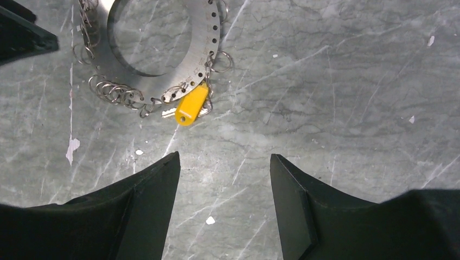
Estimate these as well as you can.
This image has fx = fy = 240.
Is the yellow-headed key beyond where the jaws end up after a 20 centimetres advance along their pointing direction?
(a) Yes
(b) No
b

Could you work out how far sideways the hand must move to line up with the yellow-headed key?
(a) left by 4 centimetres
(b) right by 4 centimetres
a

